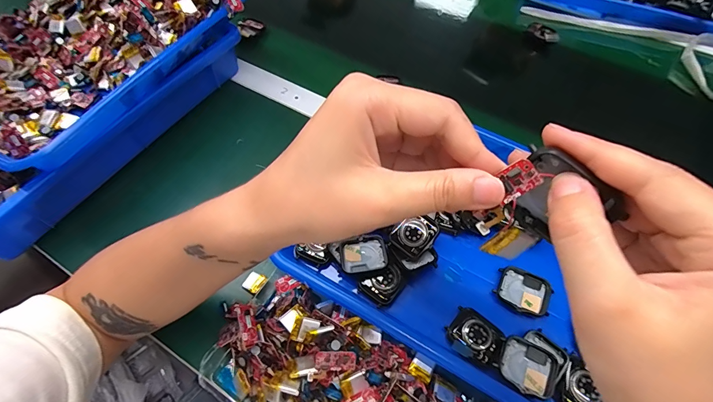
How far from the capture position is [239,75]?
1.659ft

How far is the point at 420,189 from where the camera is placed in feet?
0.480

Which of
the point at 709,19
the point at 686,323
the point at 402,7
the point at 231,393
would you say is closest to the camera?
the point at 686,323

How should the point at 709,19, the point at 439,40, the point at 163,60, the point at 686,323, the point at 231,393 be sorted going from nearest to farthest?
1. the point at 686,323
2. the point at 231,393
3. the point at 163,60
4. the point at 709,19
5. the point at 439,40

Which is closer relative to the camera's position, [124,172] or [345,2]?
[124,172]

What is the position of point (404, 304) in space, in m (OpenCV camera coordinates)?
(0.043, 0.093, 0.318)

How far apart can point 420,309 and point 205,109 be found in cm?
38.0

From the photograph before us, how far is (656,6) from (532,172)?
2.056ft

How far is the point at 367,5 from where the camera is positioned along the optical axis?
59.51 inches

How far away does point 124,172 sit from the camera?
42.4 centimetres

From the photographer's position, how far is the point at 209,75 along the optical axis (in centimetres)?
44.9

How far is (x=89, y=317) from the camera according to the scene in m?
0.247

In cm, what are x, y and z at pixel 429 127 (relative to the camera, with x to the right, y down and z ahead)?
(3.1, -3.1, 15.0)

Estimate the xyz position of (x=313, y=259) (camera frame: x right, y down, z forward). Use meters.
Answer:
(-0.041, 0.055, 0.335)

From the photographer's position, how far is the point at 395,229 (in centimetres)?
33.4

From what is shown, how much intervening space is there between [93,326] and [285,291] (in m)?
0.138

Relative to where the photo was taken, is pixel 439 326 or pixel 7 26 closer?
pixel 439 326

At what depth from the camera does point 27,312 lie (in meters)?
0.235

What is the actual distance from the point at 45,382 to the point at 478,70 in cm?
112.2

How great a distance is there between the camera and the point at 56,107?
37.9 centimetres

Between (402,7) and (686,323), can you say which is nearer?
(686,323)

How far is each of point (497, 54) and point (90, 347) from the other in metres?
1.091

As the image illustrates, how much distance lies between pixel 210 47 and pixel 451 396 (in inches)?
17.63
